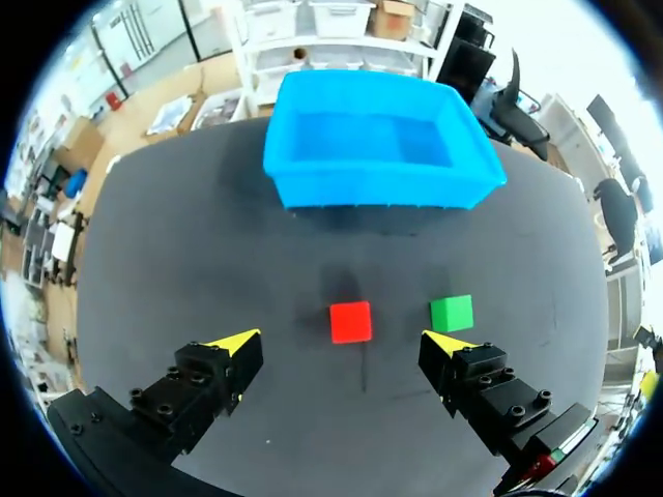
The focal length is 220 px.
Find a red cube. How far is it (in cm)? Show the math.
Position in the image: (350, 318)
Edges: (330, 324), (369, 321)
Span in the image = √((369 - 330)² + (324 - 321)²) = 39 px
True span ≈ 3.0 cm
Distance = focal length × true span / span in the image = 220 × 3.0 / 39 = 16.9 cm
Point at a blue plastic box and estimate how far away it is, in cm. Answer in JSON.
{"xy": [357, 137], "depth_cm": 24.8}
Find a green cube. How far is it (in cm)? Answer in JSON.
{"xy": [452, 311], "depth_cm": 16.9}
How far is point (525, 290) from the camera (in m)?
0.209
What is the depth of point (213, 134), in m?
0.248
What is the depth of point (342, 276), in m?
0.200
